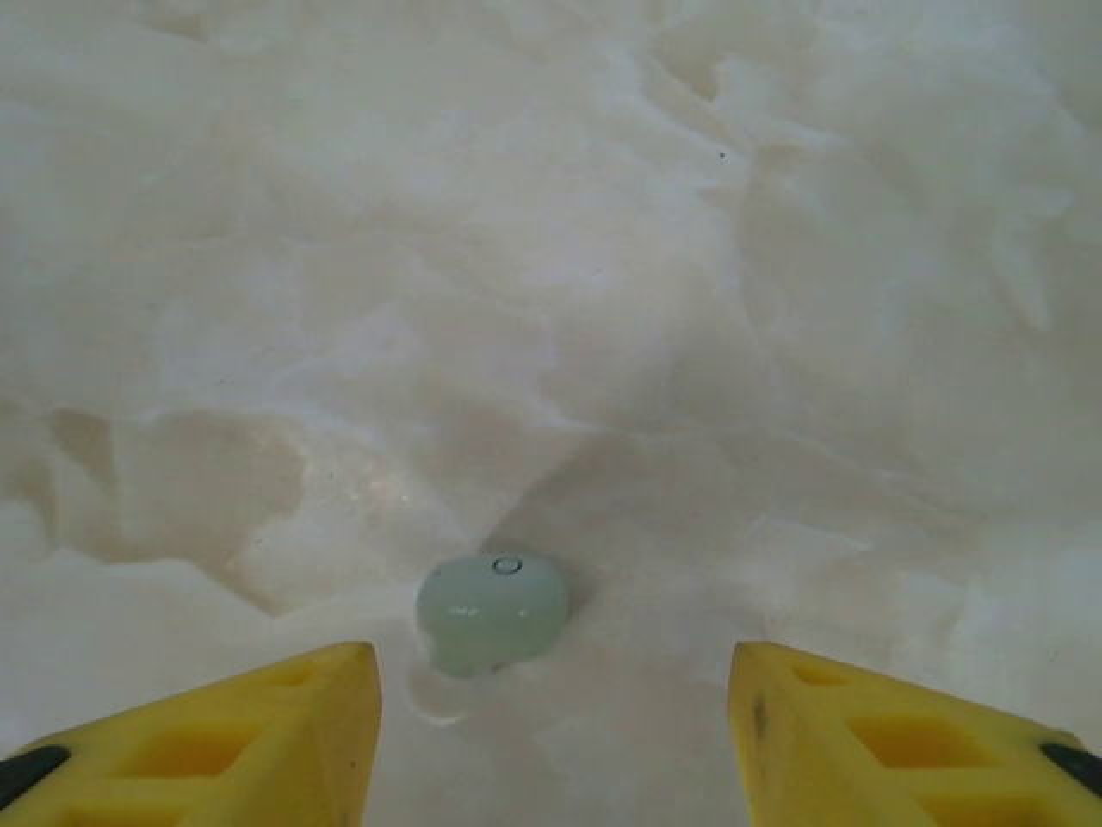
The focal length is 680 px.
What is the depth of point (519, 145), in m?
0.11
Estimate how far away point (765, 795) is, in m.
0.08
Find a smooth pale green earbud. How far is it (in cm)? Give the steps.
Position in the image: (491, 607)
Edge pixels: (422, 632), (565, 586)
Apparent span = √((565 − 422)² + (632 − 586)²) = 150 px
True span ≈ 2.1 cm
Distance from the camera = focal length × true span / apparent span = 680 × 2.1 / 150 = 9.5 cm
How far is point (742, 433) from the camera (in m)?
0.11
